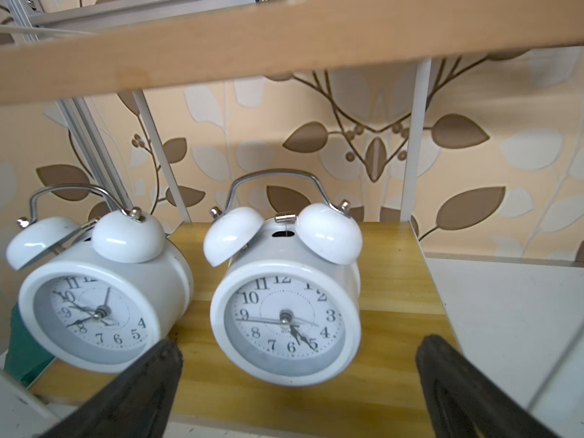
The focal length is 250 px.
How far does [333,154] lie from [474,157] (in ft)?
0.75

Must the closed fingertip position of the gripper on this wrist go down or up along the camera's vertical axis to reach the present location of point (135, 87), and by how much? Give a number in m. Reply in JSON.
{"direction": "up", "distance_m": 0.096}

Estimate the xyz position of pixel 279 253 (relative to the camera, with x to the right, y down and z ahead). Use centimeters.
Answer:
(-0.6, 1.6, 12.5)

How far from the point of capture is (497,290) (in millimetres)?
388

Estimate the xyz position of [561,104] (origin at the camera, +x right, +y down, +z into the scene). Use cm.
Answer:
(38.0, -15.0, 33.6)

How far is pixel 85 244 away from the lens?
14.6 centimetres

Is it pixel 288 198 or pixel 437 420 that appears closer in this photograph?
pixel 437 420

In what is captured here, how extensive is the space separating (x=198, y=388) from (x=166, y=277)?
71mm

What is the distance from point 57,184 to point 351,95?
0.59 m

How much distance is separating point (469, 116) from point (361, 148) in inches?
6.38

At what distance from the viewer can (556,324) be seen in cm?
33.5

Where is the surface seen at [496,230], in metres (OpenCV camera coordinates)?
(0.378, 0.020, 0.447)

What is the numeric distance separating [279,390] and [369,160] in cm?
37.3

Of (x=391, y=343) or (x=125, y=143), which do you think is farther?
(x=125, y=143)

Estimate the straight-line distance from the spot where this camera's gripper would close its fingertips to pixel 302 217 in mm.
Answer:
59

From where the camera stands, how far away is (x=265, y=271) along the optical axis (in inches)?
4.72

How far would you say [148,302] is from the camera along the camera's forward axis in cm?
14.3

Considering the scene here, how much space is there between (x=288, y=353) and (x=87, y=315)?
0.13m

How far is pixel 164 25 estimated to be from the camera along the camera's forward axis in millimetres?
81

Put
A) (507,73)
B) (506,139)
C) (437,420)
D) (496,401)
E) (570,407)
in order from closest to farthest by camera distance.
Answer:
(496,401), (437,420), (570,407), (507,73), (506,139)

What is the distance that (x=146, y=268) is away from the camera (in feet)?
0.48

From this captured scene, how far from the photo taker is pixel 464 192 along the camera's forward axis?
0.43m

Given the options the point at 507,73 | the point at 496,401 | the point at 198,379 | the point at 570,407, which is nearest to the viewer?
the point at 496,401

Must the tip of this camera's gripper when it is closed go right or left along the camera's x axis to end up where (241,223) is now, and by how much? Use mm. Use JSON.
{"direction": "left", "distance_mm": 28}

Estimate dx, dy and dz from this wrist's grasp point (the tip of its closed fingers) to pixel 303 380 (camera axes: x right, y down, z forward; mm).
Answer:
(5, 38, 48)

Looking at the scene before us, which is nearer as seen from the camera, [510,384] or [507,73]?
[510,384]

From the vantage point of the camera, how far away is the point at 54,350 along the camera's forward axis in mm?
154
